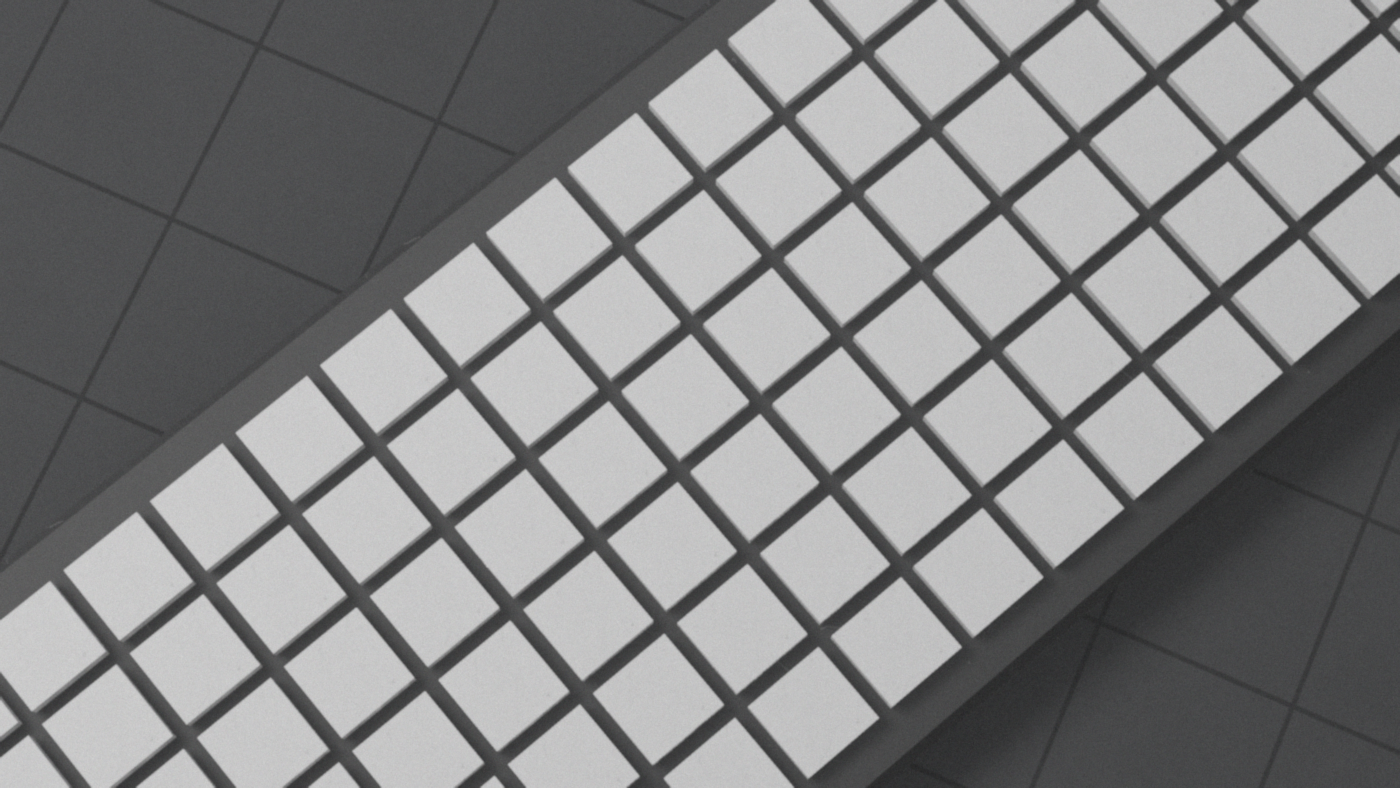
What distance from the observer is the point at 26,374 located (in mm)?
481

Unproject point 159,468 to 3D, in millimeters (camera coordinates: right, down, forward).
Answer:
(-96, 13, 463)

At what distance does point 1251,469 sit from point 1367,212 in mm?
51

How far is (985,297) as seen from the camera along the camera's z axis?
46.7 centimetres

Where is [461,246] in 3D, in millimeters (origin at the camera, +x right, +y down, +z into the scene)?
(-43, -27, 472)

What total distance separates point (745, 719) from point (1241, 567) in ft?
0.315

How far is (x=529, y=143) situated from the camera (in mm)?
478

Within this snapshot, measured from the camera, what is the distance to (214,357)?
481mm

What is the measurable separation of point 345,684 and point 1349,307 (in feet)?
0.622

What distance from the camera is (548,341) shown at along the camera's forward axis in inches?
18.30

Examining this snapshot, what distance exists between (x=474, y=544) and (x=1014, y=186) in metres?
0.117

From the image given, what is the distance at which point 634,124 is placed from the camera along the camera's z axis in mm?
474

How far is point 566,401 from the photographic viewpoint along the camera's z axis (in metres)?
0.462

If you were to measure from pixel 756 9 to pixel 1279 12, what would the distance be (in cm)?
9.6

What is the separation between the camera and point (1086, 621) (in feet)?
1.547

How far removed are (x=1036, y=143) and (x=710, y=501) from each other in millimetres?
88

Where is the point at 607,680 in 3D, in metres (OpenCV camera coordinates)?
(-0.016, 0.050, 0.455)

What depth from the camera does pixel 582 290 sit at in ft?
1.531
